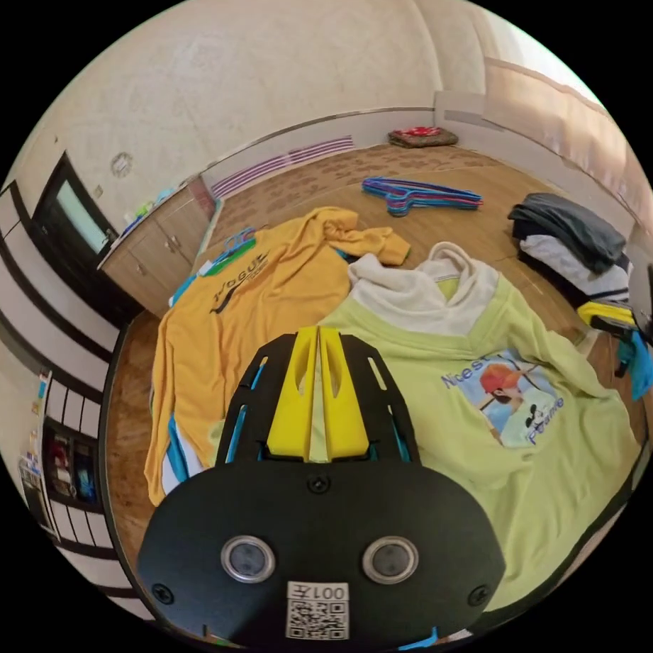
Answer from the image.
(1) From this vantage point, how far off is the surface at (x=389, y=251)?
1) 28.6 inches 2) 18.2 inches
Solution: 2
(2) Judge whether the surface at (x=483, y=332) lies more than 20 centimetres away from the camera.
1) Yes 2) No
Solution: 1
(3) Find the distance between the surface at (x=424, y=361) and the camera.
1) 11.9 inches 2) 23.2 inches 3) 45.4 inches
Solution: 1
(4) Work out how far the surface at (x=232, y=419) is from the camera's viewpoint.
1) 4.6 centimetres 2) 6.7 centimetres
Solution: 2
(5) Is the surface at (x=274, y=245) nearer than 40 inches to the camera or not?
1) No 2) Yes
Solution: 2
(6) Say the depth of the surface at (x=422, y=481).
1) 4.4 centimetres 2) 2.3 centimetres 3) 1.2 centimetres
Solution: 1
